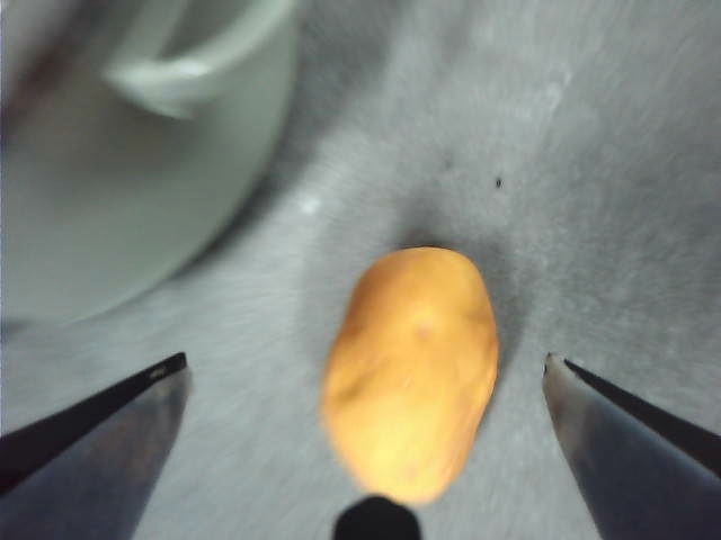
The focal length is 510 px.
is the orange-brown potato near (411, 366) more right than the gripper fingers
yep
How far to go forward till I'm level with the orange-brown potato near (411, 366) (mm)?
31 millimetres
